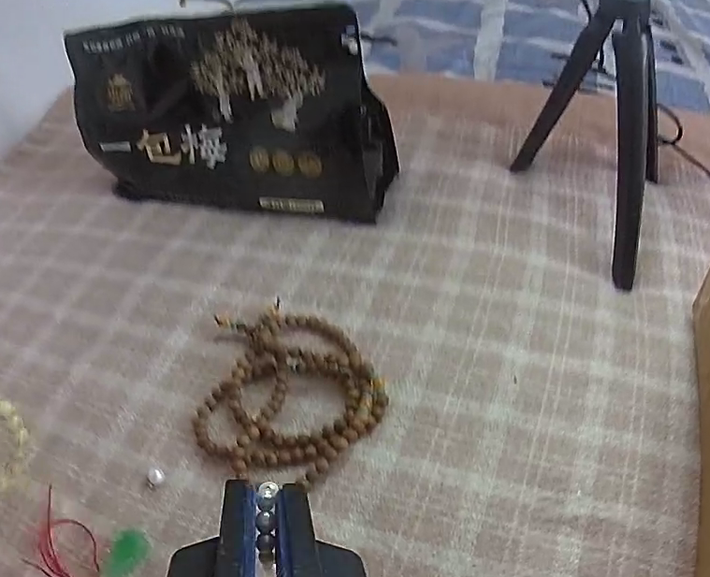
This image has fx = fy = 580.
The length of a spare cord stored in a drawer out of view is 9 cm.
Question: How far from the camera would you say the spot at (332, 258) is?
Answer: 37.0 centimeters

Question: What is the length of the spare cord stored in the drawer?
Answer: The spare cord is 9 cm long.

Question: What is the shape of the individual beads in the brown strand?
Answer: The individual beads are round.

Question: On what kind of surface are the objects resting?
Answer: The objects are resting on a plaid cloth.

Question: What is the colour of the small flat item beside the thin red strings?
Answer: Bright green

